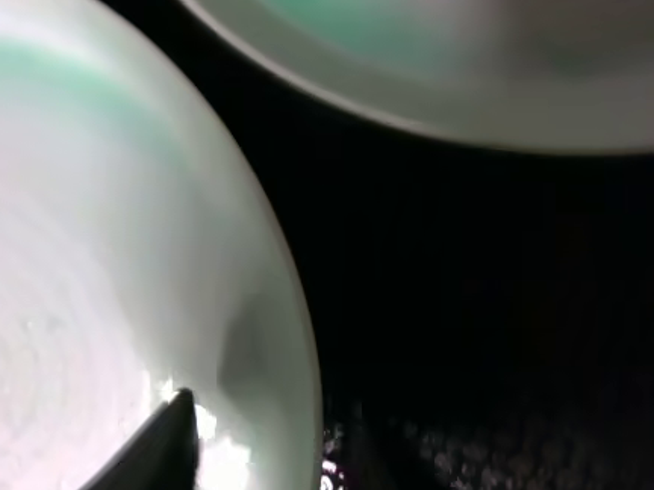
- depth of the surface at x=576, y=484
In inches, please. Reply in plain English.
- The distance from the camera to the surface at x=576, y=484 is 4.0in.
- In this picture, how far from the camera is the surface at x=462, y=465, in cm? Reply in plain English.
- From the viewpoint of this photo, the surface at x=462, y=465 is 10.3cm away.
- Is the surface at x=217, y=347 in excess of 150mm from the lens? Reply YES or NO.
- NO
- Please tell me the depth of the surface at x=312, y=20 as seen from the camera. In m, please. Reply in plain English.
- The camera sees the surface at x=312, y=20 at a depth of 0.097m.
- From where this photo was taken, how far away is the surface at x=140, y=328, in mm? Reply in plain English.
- The surface at x=140, y=328 is at a depth of 105mm.
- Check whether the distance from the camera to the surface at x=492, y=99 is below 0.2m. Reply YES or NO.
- YES
